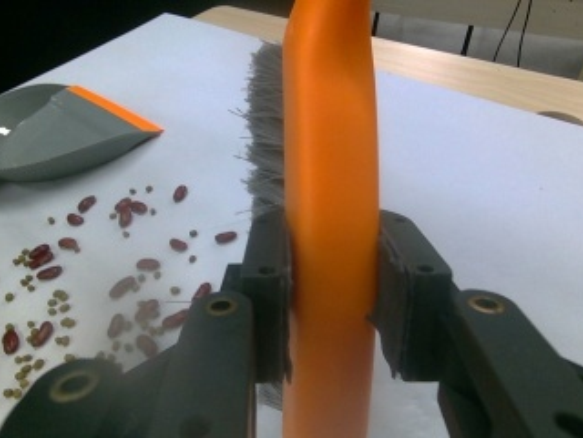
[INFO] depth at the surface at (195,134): 0.37 m
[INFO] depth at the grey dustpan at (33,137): 0.40 m
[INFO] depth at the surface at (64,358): 0.23 m
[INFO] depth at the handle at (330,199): 0.08 m
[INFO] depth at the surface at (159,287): 0.25 m
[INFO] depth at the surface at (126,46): 0.53 m
